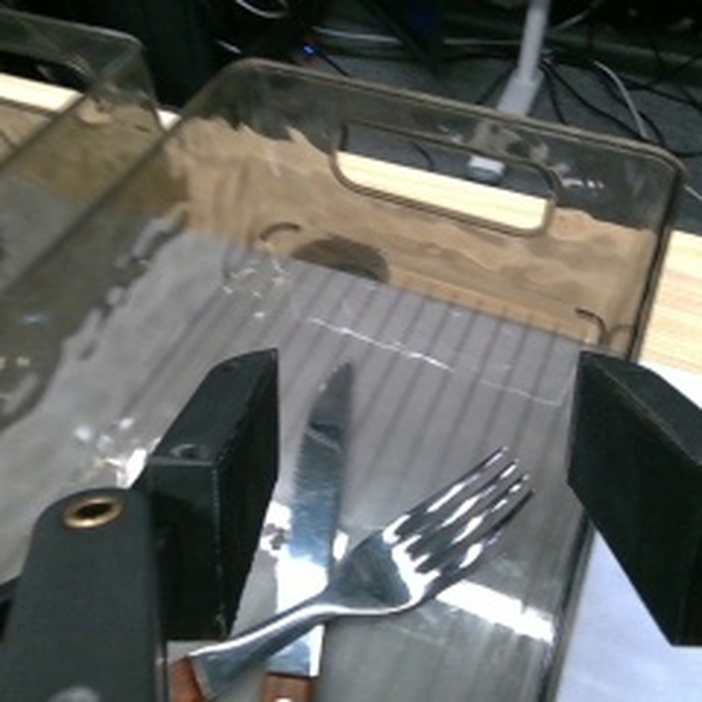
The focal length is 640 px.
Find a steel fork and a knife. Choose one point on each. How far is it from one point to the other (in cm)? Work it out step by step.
Steel fork: pixel (408, 551), depth ≈ 19.4 cm
Knife: pixel (320, 469), depth ≈ 20.9 cm
Difference across the image ≈ 3.5 cm
Depth difference = 20.9 - 19.4 = 1.5 cm
Straight-line distance = sqrt(difference across the image^2 + depth difference^2) = sqrt(3.5^2 + 1.5^2) = 3.8 cm
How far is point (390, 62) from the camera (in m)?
1.538
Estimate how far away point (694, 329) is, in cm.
25.5
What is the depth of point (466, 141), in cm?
21.2
